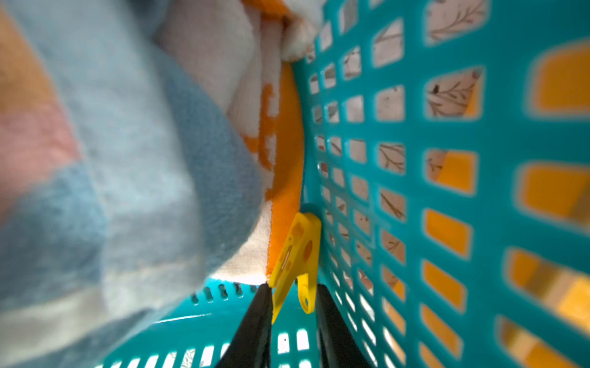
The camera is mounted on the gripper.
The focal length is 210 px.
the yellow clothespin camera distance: 11 cm
